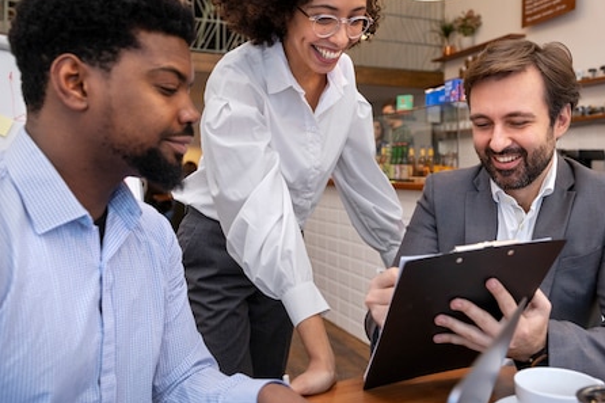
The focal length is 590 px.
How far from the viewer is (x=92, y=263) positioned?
0.83 m

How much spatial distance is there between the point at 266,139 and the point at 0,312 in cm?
75

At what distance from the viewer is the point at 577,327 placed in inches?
40.2

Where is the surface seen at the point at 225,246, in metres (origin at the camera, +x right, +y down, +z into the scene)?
(-0.19, 0.11, 1.50)

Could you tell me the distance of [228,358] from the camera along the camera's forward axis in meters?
1.50

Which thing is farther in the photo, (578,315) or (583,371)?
(578,315)

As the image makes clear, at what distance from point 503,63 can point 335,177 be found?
578 mm

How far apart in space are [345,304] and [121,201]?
345cm

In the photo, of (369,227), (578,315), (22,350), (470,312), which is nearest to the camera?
(22,350)

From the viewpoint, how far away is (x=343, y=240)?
13.7ft

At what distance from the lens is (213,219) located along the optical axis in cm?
150

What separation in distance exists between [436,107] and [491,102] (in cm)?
271

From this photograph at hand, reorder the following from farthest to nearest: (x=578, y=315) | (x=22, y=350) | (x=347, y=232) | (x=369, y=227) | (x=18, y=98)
(x=347, y=232)
(x=18, y=98)
(x=369, y=227)
(x=578, y=315)
(x=22, y=350)

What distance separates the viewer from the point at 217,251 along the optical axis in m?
1.50

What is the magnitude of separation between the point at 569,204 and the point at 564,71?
36 cm

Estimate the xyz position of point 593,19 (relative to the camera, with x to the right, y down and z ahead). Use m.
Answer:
(2.81, -1.75, 5.40)

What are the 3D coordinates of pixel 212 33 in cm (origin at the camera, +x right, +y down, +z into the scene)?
(-116, -217, 759)

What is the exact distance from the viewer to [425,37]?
27.4ft

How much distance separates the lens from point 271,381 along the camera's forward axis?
0.92 m

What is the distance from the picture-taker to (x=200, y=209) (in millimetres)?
1510

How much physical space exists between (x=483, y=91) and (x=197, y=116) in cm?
81

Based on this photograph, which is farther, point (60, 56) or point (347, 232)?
point (347, 232)

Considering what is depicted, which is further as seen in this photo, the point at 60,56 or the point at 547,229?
the point at 547,229
